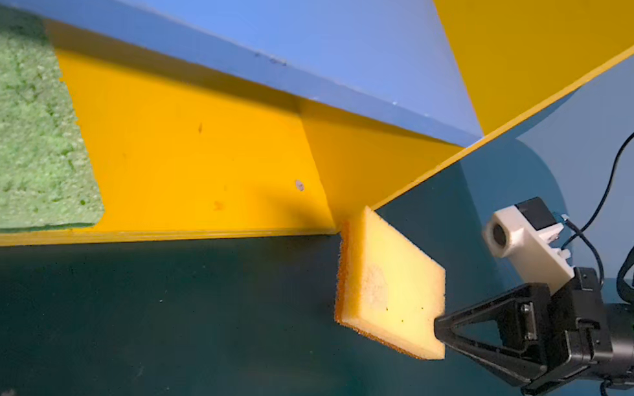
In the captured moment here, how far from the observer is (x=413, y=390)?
370 millimetres

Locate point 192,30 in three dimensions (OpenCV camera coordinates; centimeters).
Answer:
(-3.4, -4.1, 13.1)

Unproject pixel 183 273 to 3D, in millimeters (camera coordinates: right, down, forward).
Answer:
(-80, 44, 257)

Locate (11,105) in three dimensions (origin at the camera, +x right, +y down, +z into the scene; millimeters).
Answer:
(-131, -35, 197)

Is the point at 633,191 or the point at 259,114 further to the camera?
the point at 633,191

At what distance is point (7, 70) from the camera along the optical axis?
0.663 ft

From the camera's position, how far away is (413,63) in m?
0.252

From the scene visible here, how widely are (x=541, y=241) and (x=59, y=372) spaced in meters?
0.339

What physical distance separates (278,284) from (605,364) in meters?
0.225

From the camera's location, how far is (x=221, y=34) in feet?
0.454

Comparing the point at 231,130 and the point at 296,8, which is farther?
the point at 231,130

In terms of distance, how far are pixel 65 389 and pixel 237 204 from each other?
148 mm

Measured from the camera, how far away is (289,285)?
1.037 ft

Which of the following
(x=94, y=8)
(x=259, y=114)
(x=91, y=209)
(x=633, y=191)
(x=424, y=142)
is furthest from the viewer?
(x=633, y=191)

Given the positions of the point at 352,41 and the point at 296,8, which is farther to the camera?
the point at 352,41

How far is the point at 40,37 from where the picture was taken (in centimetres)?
22.0

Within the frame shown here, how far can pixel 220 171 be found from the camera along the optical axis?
298 mm

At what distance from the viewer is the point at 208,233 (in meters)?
0.277

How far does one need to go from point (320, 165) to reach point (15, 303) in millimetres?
245

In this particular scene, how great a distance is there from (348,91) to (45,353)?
17.1 cm

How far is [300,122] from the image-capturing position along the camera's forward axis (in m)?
0.392

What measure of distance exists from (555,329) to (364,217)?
0.155 metres

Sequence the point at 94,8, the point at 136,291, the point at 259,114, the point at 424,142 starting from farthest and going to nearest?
the point at 259,114, the point at 424,142, the point at 136,291, the point at 94,8
